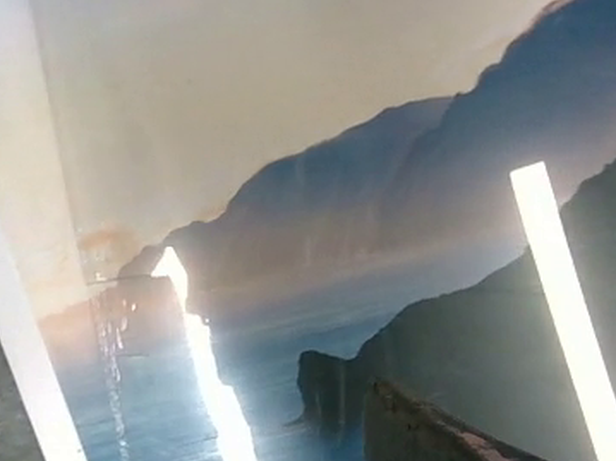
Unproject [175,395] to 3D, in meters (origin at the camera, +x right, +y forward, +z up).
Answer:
(-0.051, 0.279, -0.064)

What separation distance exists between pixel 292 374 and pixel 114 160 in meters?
0.105

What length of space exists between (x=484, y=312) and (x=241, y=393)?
0.093 metres

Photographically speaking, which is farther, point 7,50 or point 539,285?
point 539,285

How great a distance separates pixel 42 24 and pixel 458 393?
20.4cm

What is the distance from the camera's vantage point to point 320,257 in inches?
10.95

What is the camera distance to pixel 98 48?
266 mm

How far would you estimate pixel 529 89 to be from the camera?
0.278 metres

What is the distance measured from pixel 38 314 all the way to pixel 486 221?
0.168 m

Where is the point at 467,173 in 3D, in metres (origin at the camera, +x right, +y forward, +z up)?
(0.054, 0.279, 0.019)

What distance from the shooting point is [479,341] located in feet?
0.938

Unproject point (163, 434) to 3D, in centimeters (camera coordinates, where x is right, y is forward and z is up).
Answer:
(-5.6, 28.1, -8.0)

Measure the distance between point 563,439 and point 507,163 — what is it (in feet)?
0.342

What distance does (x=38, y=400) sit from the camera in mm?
276

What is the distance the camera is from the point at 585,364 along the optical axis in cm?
28.9

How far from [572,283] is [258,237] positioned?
0.112 meters

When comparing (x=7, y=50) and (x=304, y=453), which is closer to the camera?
(x=7, y=50)

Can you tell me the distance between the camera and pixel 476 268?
0.283 m

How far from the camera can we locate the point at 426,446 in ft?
0.381

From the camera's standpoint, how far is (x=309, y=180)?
0.903 feet
